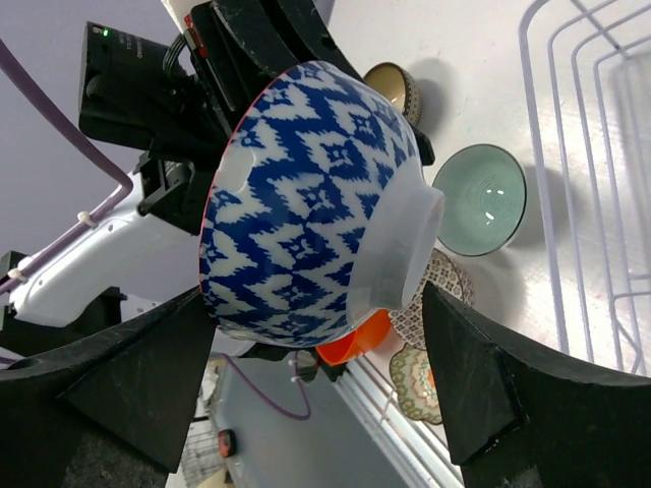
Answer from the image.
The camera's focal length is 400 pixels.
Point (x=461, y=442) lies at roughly 10.2 cm from the camera.
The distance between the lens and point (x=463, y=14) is 48.8 cm.
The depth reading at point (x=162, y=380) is 10.1 cm.
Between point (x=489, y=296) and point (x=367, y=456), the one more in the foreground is point (x=489, y=296).
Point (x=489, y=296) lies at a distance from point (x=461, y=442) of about 37.0 cm.
